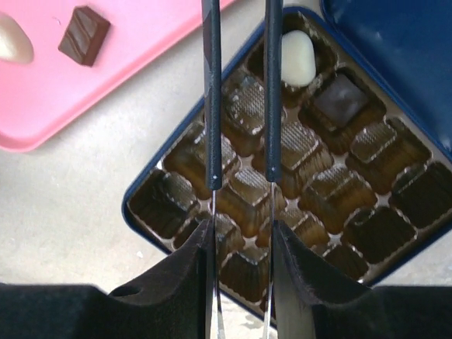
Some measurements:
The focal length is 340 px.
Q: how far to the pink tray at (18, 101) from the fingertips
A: 22.9 centimetres.
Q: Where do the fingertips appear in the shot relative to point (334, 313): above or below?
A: Above.
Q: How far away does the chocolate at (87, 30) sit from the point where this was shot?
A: 22.5 centimetres.
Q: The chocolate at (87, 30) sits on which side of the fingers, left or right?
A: Left.
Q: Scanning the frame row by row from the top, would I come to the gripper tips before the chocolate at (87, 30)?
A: No.
